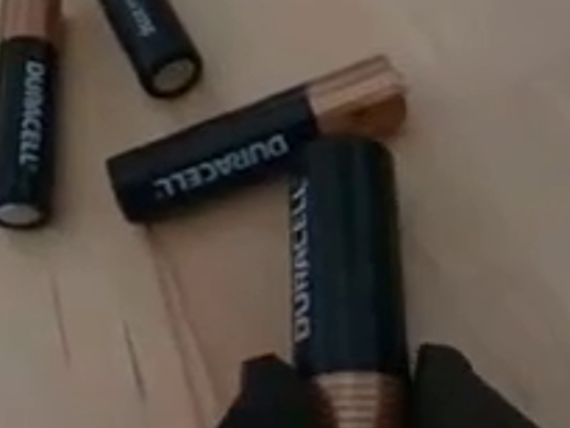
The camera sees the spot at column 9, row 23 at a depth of 12 centimeters.
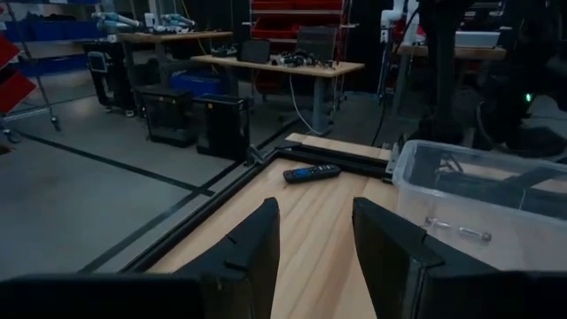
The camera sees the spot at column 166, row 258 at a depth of 46 centimeters.
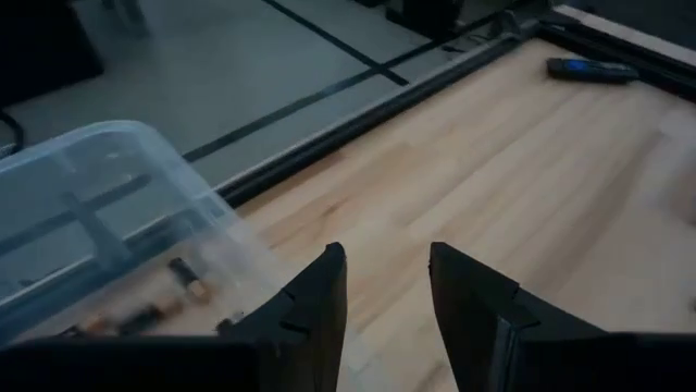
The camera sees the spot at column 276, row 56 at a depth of 218 centimeters.
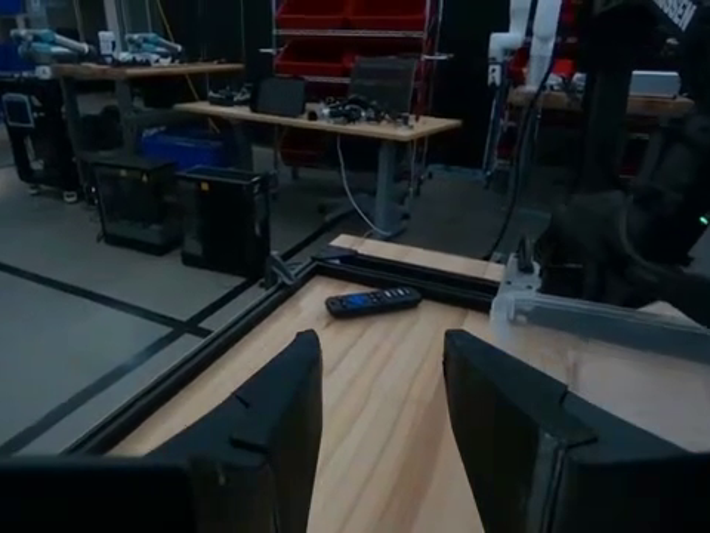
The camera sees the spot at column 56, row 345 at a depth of 197 centimeters.
